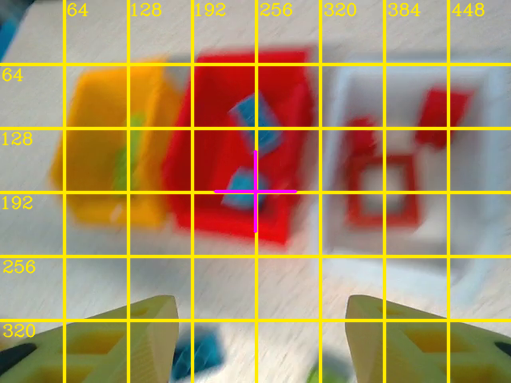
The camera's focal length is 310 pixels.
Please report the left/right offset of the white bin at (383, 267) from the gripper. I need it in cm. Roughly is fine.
10 cm right

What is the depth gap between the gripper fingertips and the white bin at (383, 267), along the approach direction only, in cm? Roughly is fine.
12 cm

